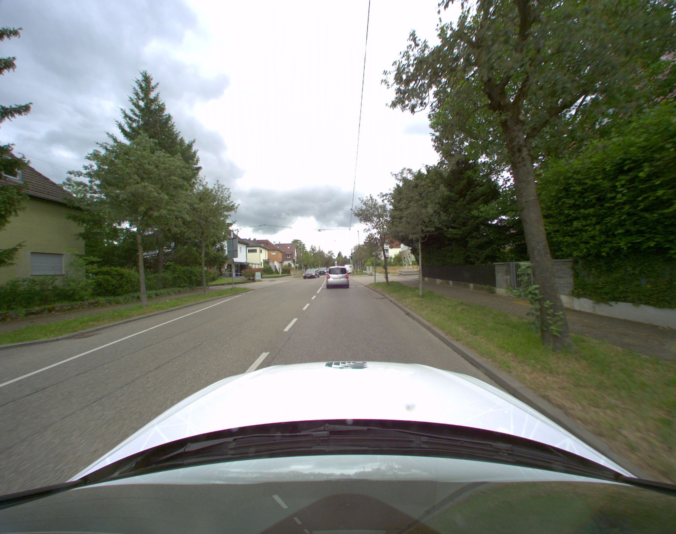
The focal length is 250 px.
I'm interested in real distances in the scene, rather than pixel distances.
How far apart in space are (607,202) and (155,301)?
1802cm

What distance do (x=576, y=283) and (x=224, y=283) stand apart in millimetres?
33050

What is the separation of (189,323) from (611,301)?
34.6 ft

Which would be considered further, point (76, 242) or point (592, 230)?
point (76, 242)

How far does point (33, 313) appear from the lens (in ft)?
30.5

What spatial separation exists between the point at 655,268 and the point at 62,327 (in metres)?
14.5

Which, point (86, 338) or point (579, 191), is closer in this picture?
point (579, 191)

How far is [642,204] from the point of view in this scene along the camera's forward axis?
182 inches

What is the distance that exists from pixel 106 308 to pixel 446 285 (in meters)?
16.4

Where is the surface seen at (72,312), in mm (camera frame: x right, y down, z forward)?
(-10901, 1881, 10209)

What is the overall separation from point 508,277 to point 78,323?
47.0 ft

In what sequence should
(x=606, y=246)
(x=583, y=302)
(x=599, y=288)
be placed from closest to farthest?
(x=606, y=246) → (x=599, y=288) → (x=583, y=302)

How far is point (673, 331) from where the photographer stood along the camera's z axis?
435 centimetres

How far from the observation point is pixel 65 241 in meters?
17.7

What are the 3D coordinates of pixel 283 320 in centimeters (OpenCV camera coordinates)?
(-170, 156, 722)

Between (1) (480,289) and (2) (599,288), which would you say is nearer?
(2) (599,288)

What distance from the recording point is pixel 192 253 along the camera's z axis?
695 inches

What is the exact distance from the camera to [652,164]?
14.6 feet

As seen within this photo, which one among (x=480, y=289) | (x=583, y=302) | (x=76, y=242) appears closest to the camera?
(x=583, y=302)

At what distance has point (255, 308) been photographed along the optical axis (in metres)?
9.84

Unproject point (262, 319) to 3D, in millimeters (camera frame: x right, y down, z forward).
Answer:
(-2401, 1594, 7540)

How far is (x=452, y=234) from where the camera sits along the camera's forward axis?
1195 centimetres

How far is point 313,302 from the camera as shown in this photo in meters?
10.7
